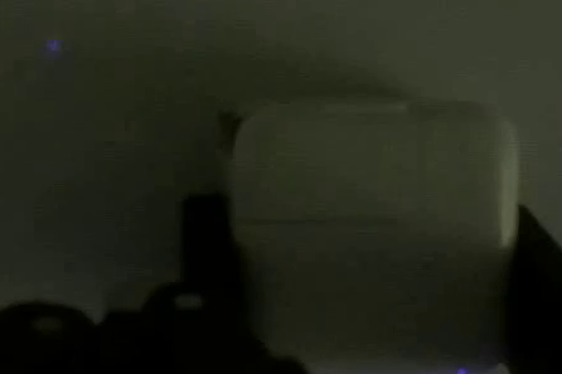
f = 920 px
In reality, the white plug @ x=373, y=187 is 4.4 centimeters wide.
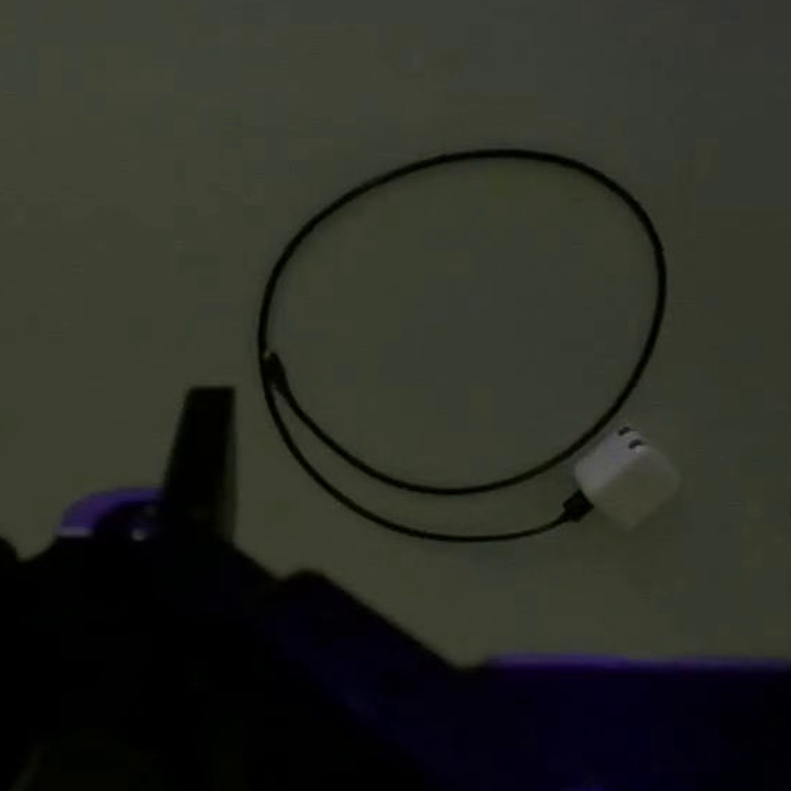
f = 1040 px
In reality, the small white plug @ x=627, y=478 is 5.0 centimeters wide.
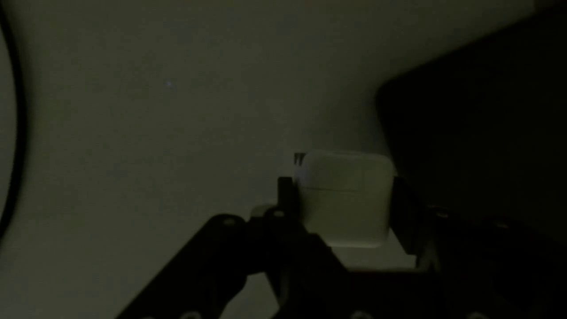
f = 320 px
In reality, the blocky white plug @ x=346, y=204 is 4.2 centimeters wide.
